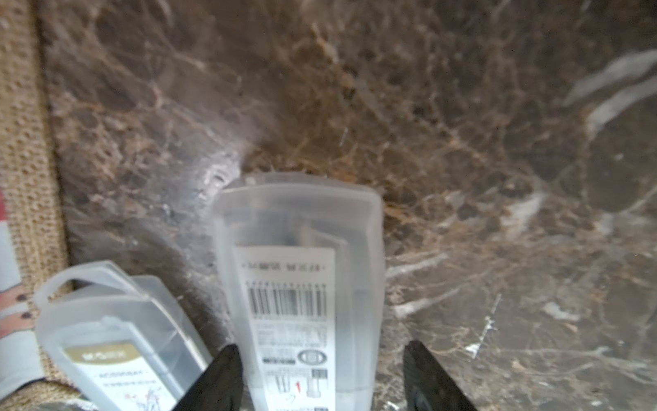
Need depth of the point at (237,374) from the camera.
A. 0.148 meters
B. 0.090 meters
B
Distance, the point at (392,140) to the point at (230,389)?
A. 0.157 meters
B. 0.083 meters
B
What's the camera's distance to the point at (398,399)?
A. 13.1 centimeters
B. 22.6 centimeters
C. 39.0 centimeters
A
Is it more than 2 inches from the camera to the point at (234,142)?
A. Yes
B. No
A
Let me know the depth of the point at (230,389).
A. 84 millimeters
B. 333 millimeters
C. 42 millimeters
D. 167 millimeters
A
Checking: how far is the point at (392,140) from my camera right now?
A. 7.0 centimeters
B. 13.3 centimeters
A
